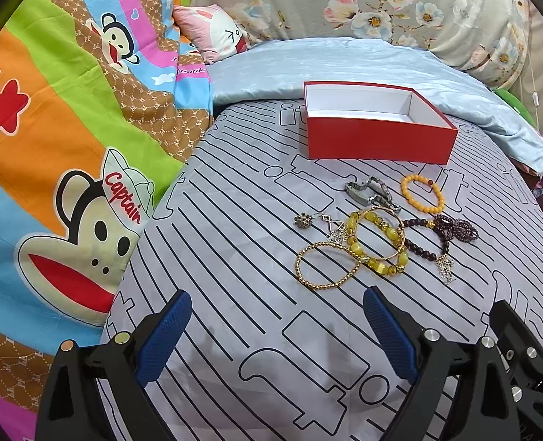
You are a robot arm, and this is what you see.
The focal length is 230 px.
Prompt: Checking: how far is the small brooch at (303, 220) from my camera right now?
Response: Approximately 231 mm

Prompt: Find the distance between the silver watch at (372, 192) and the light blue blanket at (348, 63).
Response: Approximately 577 mm

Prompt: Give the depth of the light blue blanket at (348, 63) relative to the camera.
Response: Approximately 567 mm

